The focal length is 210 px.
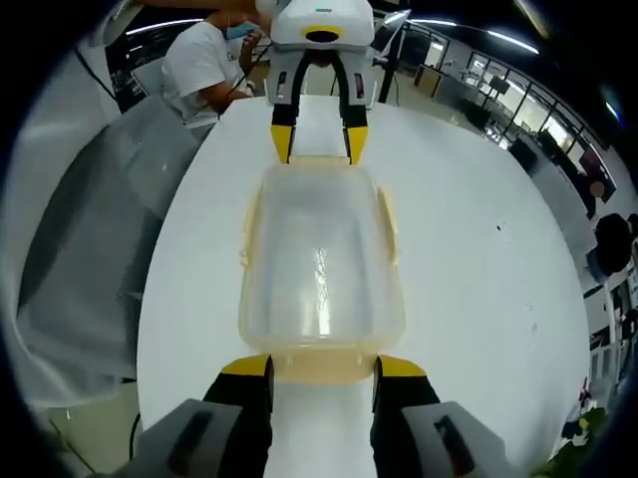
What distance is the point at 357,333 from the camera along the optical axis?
17.9cm

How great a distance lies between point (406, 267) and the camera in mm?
245

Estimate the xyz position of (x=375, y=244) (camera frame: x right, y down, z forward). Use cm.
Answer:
(5.9, -1.0, 22.0)

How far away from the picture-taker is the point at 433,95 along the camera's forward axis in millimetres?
2980

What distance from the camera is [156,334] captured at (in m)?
0.172

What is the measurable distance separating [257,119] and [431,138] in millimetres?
438

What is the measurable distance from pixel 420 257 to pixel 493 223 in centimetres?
23.6

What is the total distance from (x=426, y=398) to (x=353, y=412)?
0.142 meters

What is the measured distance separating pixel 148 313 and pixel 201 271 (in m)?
0.092

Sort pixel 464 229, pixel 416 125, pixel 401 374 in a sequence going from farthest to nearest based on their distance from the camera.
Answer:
pixel 416 125 → pixel 464 229 → pixel 401 374

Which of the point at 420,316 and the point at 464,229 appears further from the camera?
the point at 464,229

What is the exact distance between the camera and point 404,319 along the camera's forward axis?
21.0 cm

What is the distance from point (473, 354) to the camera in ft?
0.635

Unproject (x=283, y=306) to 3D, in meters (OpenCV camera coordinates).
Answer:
(-0.033, 0.048, 0.186)

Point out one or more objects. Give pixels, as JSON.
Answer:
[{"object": "white shirt", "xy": [204, 60]}]

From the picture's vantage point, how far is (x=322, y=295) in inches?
7.55

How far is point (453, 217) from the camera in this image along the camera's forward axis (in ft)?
0.982

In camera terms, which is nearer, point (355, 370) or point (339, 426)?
point (355, 370)
